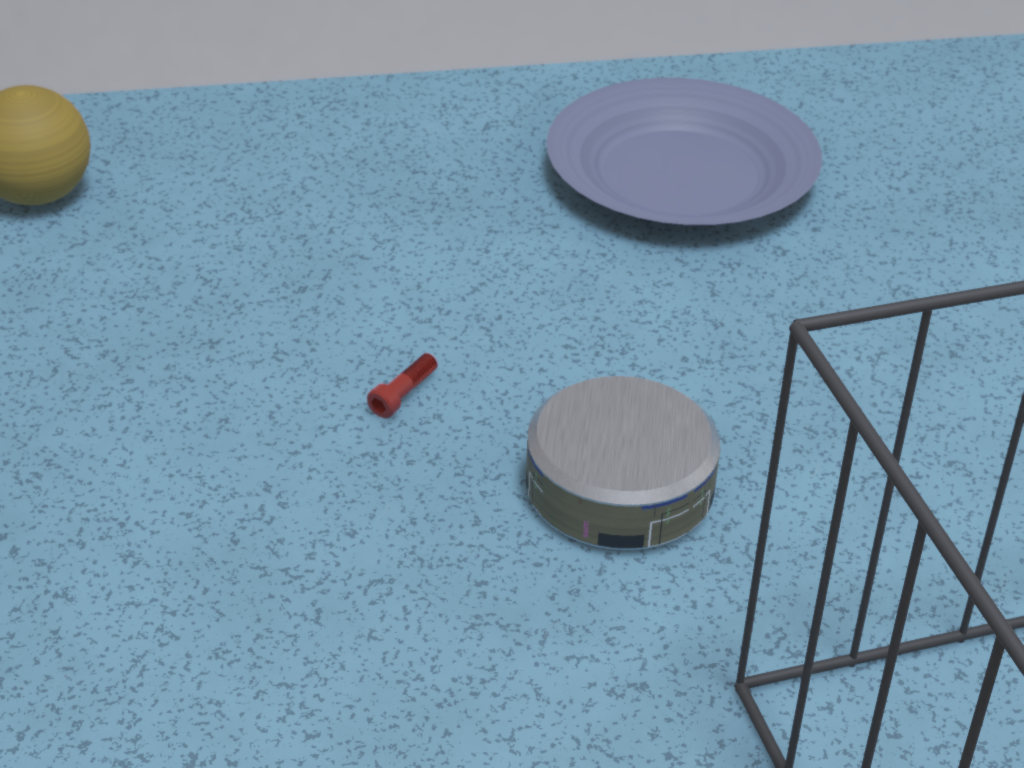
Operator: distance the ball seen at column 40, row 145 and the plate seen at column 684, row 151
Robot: ~14.0 in.
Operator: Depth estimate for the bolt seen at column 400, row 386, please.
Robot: ~32.9 in.
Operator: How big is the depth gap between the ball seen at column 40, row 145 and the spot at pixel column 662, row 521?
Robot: ~6.5 in.
